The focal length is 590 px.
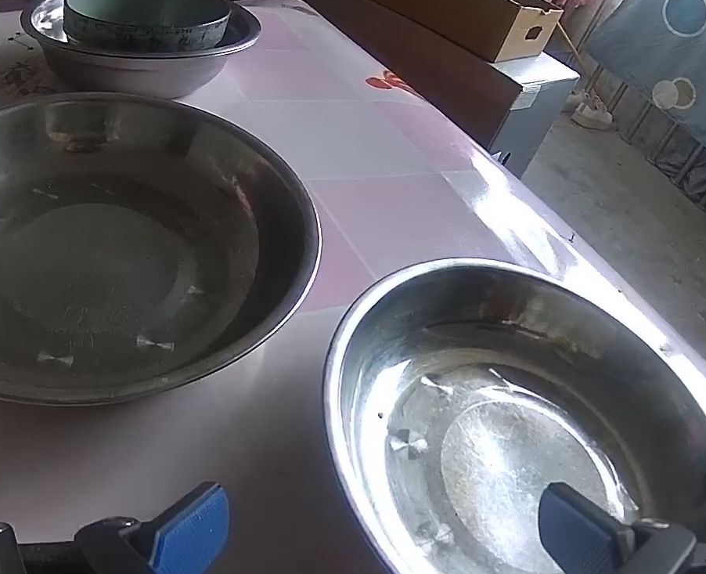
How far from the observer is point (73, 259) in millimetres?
238

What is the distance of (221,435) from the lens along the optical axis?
202mm

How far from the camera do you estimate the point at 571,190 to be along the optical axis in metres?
1.709

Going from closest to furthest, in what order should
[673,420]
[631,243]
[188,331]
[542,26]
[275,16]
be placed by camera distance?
[188,331] → [673,420] → [275,16] → [542,26] → [631,243]

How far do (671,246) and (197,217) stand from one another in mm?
1806

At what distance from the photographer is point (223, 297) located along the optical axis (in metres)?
0.243

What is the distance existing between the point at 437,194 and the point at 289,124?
110 mm

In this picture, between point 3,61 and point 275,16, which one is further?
point 275,16

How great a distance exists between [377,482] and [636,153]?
8.104 feet

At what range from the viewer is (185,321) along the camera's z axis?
0.763ft

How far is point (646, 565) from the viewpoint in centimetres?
7.3

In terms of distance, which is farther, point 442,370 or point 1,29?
point 1,29

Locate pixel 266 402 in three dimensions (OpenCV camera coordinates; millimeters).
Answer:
(-33, 44, 219)

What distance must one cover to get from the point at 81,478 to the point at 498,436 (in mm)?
169

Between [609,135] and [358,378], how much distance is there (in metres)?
2.450

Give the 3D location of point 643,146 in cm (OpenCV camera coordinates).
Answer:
(125.6, -64.9, 228.6)

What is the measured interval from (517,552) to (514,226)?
0.228 metres

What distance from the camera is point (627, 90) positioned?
229.0cm

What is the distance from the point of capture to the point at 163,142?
0.926 feet

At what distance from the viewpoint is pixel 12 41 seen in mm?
378

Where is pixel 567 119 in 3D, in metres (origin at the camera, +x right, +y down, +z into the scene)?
(0.873, -0.712, 2.237)

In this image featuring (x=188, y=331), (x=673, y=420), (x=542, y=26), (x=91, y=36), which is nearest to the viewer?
(x=188, y=331)
